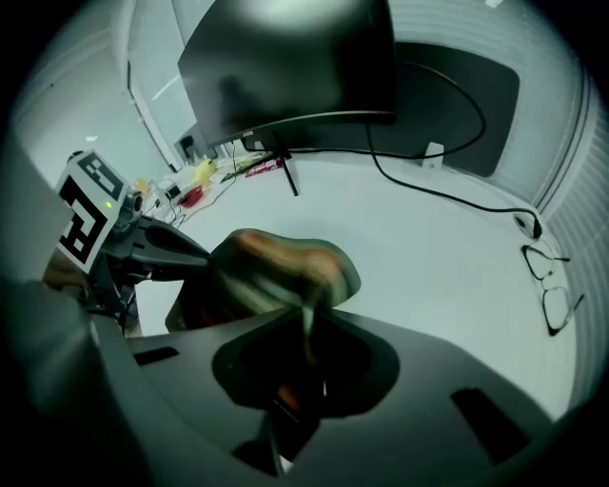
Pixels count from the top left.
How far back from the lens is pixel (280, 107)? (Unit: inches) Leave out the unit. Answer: 8.0
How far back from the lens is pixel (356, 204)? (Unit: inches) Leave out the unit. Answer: 8.6
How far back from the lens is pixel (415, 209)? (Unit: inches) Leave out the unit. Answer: 7.3
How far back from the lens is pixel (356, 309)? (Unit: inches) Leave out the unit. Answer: 5.1
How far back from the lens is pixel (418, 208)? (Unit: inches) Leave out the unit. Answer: 7.3
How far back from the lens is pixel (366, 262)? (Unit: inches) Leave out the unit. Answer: 6.2
